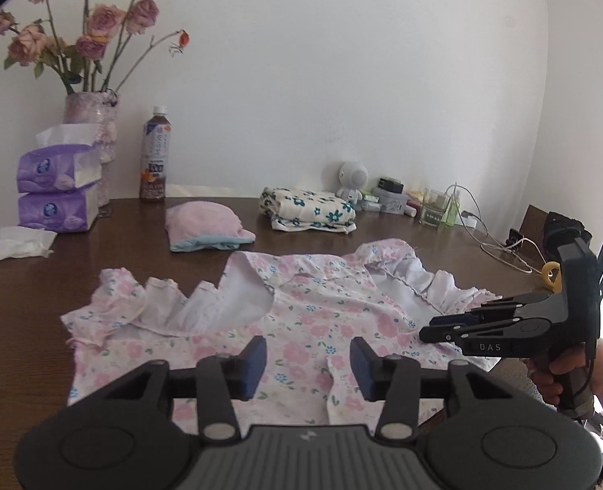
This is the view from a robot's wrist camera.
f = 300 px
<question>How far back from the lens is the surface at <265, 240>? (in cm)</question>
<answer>About 49.9 cm from the camera.</answer>
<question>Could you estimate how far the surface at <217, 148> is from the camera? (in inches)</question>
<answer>Approximately 27.1 in.</answer>
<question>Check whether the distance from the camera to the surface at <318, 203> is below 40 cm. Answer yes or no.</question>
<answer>No</answer>
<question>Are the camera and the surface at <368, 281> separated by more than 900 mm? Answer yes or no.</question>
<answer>No</answer>
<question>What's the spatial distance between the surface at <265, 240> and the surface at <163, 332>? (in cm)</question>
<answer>About 28.1 cm, straight-line.</answer>
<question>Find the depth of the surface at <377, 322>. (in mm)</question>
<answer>I'd estimate 314 mm.</answer>
